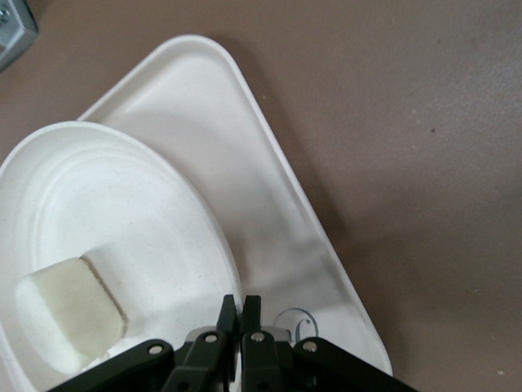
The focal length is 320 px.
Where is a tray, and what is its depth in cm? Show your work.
Position in the image: (270, 212)
Endpoints: (136, 66), (379, 337)
Apparent size = √((379 − 136)² + (337 − 66)²) = 364 px
Physical size ≈ 19.6 cm
Distance from the camera = focal length × physical size / apparent size = 320 × 19.6 / 364 = 17.2 cm
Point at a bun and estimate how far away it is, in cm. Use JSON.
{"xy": [70, 311], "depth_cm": 18.5}
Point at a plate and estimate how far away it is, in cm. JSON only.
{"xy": [97, 204], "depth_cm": 19.7}
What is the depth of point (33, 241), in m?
0.219
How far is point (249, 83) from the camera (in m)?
0.166
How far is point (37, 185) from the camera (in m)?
0.202
